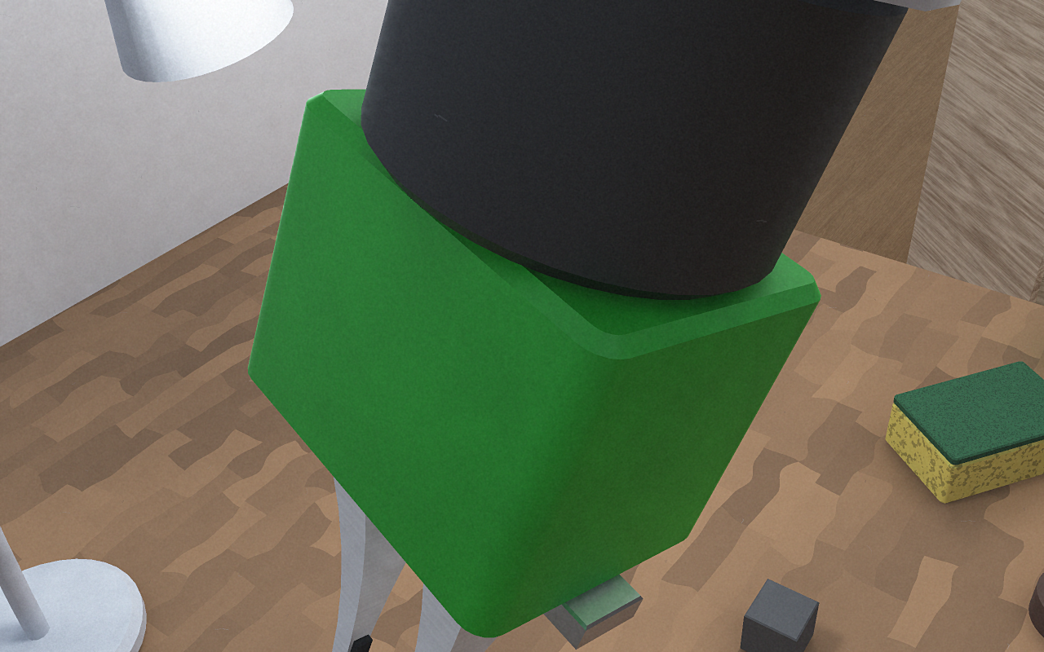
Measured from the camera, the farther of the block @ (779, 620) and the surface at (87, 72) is the surface at (87, 72).
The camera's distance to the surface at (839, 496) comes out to 670 mm.
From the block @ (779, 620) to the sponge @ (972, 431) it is 195 mm.
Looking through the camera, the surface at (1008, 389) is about 682 mm away.
